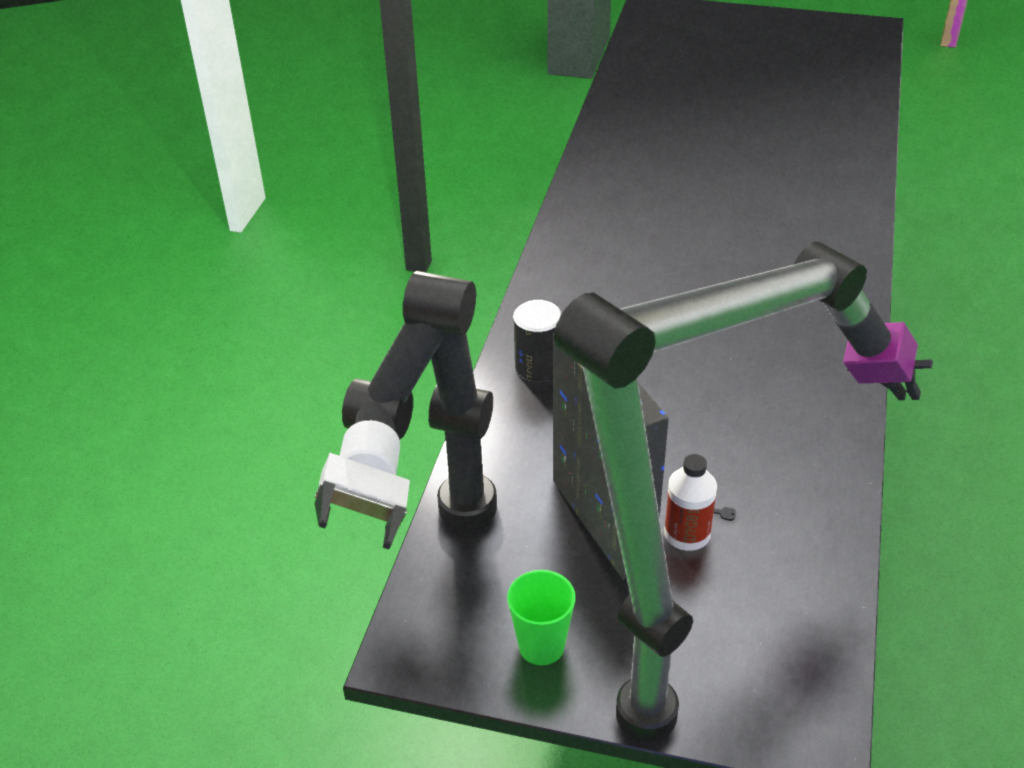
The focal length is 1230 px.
Which one is deeper in the image, the bottle at (690, 505) or the surface at (745, 326)?
surface at (745, 326)

Which one is deeper in the image, the surface at (295, 42) or the surface at (455, 462)?
surface at (295, 42)

Which one is deeper in the image, the cup at (541, 605) or the can at (535, 339)?
can

Which one is deeper in the image, the surface at (705, 387) or the surface at (563, 611)?
surface at (705, 387)

Which one is deeper in the image, the surface at (702, 515) or the surface at (110, 617)?
surface at (110, 617)

Please compute the straight-line distance between the can at (535, 339) and the cup at (541, 605). (Unit: centimetres) Just the number.
46

